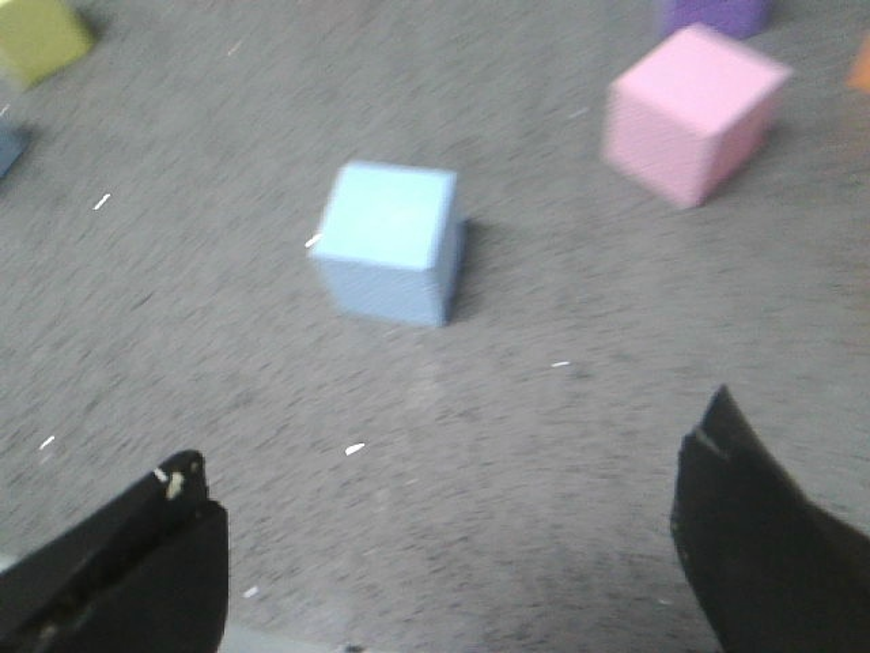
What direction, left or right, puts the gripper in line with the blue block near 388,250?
Left
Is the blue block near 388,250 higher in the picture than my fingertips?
Yes
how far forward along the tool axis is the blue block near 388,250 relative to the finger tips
About 0.209 m
